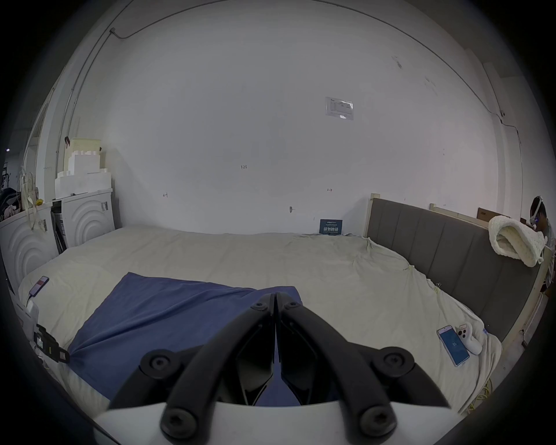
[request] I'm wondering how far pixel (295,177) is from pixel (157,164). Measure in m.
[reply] Just about 1.102 m.
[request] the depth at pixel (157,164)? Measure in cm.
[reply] Pixel (157,164) sits about 103.6 cm away.
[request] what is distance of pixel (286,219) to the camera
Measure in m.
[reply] It's roughly 1.176 m from the lens.
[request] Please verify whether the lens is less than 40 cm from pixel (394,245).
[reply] no
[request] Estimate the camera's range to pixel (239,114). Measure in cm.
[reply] Estimated at 98.4 cm.
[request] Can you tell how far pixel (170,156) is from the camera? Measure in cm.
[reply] It's 102.8 cm away.
